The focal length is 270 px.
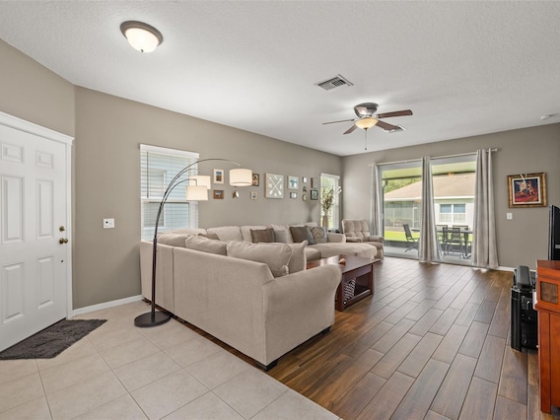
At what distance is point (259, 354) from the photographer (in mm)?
2221

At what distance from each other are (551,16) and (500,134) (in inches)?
167

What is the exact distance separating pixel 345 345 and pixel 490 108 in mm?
4493

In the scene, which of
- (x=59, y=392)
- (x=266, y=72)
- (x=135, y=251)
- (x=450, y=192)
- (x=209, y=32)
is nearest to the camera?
(x=59, y=392)

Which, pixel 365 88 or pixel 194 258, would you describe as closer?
pixel 194 258

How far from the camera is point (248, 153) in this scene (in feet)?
18.7

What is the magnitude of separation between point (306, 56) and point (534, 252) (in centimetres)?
604

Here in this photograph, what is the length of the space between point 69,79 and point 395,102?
174 inches

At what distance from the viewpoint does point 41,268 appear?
2996mm

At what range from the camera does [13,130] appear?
2.69m

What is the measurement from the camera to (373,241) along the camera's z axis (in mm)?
6850

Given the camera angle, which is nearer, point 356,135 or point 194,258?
point 194,258

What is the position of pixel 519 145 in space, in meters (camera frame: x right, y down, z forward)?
(4.92, -1.33, 5.61)

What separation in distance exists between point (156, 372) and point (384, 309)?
2720 mm

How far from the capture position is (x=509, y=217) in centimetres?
574

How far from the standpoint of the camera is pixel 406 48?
2741mm

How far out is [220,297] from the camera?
8.38 feet

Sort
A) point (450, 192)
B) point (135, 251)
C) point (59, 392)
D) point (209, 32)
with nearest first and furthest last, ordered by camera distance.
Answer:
point (59, 392) < point (209, 32) < point (135, 251) < point (450, 192)

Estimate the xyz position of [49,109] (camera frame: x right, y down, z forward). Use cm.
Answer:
(-267, -116, 313)

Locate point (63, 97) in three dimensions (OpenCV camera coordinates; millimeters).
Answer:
(-2661, -1385, 3321)

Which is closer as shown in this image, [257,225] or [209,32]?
[209,32]

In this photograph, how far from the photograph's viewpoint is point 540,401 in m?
1.77

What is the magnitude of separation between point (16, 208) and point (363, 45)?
384 cm
